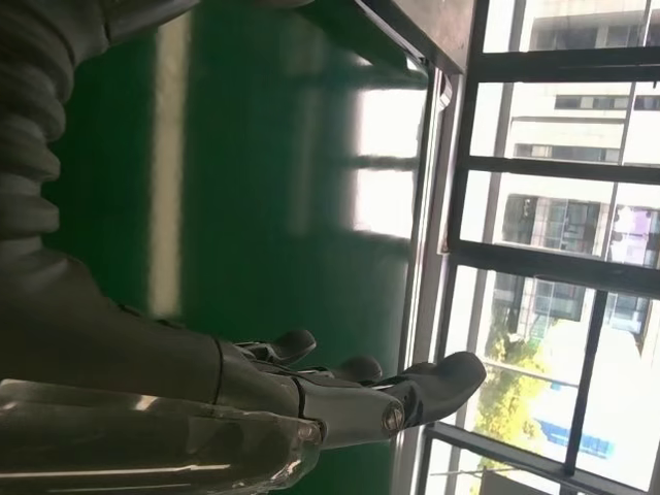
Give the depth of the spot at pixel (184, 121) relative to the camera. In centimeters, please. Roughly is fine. About 40 cm
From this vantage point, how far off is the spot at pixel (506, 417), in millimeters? About 2247 mm
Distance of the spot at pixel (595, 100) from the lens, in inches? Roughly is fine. About 79 in
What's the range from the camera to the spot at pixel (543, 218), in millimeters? About 2129 mm
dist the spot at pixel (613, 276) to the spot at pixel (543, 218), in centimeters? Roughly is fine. About 42 cm
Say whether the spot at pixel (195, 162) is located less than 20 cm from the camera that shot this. No
